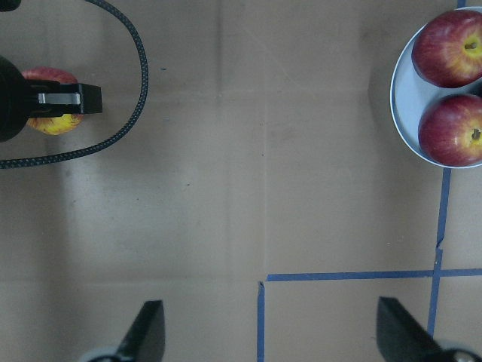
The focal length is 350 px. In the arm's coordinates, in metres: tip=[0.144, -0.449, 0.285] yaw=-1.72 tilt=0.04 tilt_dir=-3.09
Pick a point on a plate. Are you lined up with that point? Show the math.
Plate: at (412, 93)
Spot straight below the gripper: (251, 197)
Offset right in the image ≈ 0.193 m
Offset up in the image ≈ 0.126 m
Image right, in the arm's axes = (cos(yaw), sin(yaw)) = (cos(-1.72), sin(-1.72)) = (-0.149, -0.989)
Image up, in the arm's axes = (-sin(yaw), cos(yaw)) = (0.989, -0.149)
Move = offset right · image right + offset up · image up = 0.193 · (-0.149, -0.989) + 0.126 · (0.989, -0.149) = (0.096, -0.210) m
New position = tip + move = (0.144, -0.449) + (0.096, -0.210) = (0.240, -0.659) m
Distance to move = √(0.096² + (-0.210)²) = 0.231 m
Lined up (within 0.02 m)? 0.231 ≥ 0.02, so no
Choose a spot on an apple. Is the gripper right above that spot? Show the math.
Apple: at (447, 47)
Spot straight below the gripper: (251, 197)
Offset right in the image ≈ 0.197 m
Offset up in the image ≈ 0.165 m
Image right, in the arm's axes = (cos(yaw), sin(yaw)) = (cos(-1.72), sin(-1.72)) = (-0.149, -0.989)
Image up, in the arm's axes = (-sin(yaw), cos(yaw)) = (0.989, -0.149)
Move = offset right · image right + offset up · image up = 0.197 · (-0.149, -0.989) + 0.165 · (0.989, -0.149) = (0.134, -0.219) m
New position = tip + move = (0.144, -0.449) + (0.134, -0.219) = (0.278, -0.668) m
Distance to move = √(0.134² + (-0.219)²) = 0.257 m
Lined up (within 0.02 m)? 0.257 ≥ 0.02, so no
